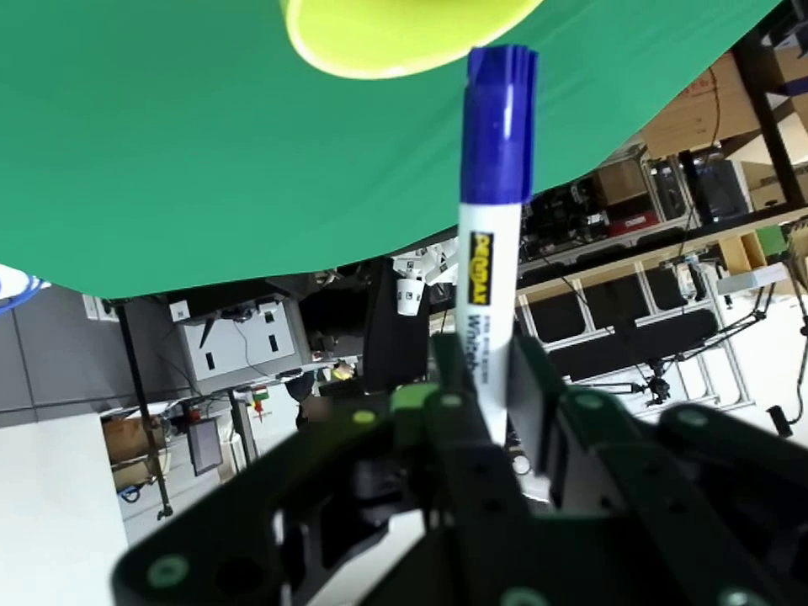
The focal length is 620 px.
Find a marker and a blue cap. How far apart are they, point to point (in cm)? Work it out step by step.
Marker: at (497, 102), depth ≈ 14.4 cm
Blue cap: at (502, 66), depth ≈ 14.2 cm
Offset across the image ≈ 0.8 cm
Depth offset = 14.4 - 14.2 = 0.2 cm
Total distance = sqrt(offset across the image^2 + depth offset^2) = sqrt(0.8^2 + 0.2^2) = 0.8 cm
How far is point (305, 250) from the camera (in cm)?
82.9
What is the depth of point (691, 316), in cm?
333.8
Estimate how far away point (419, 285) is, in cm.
193.4
